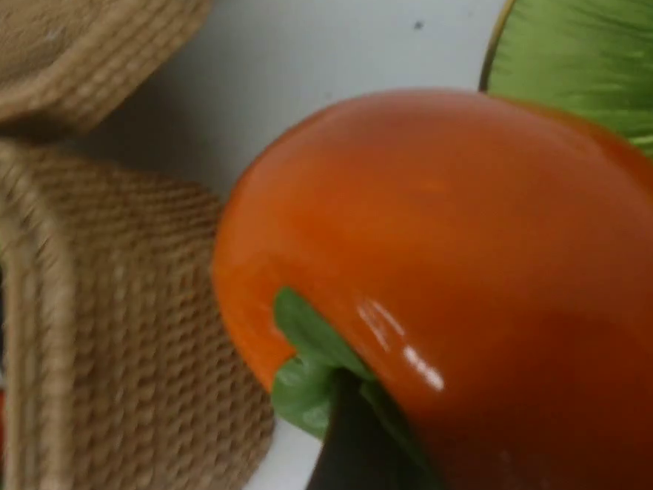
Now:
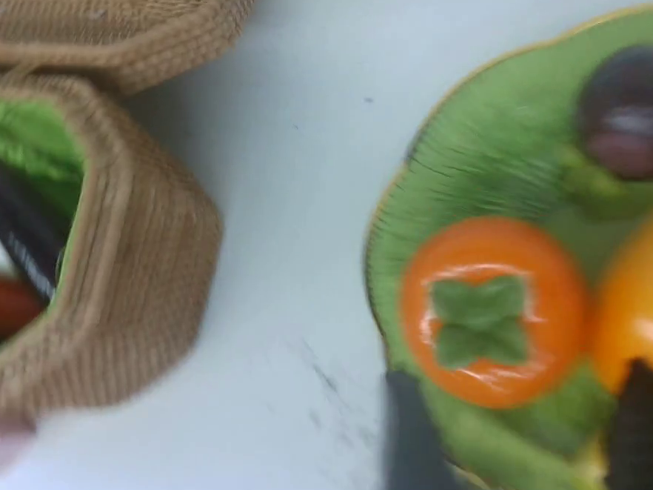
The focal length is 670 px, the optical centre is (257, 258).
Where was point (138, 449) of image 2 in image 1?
out of view
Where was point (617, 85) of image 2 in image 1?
out of view
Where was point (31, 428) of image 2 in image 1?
out of view
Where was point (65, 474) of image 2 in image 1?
out of view
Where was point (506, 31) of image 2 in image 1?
out of view
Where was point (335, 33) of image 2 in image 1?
out of view
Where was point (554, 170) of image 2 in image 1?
out of view
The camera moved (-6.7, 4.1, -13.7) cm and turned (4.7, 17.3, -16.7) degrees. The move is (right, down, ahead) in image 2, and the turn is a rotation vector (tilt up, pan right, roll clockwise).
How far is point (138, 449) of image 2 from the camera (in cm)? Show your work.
Same point in image 1: out of view, so can't triangulate
Estimated depth: about 41.2 cm
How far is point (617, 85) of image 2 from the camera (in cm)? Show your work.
Same point in image 1: out of view, so can't triangulate
Estimated depth: about 30.5 cm
